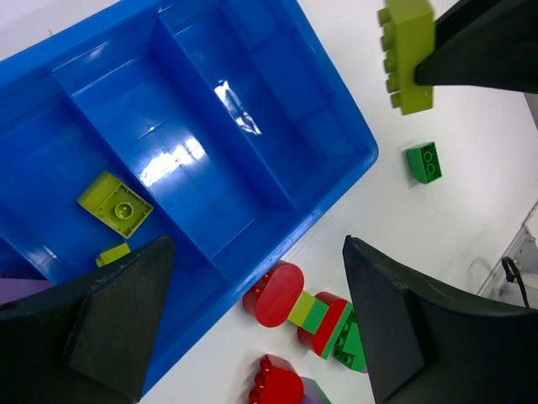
Operator: Which way should the green lego seen at <109, 199> slide to reach the nearer side edge of the photo, right or left?
Robot: left
Operator: If the image were flipped only top to bottom, which side of the green lego seen at <109, 199> would the yellow-green brick seen at <305, 302> be on, right or left?
Robot: right
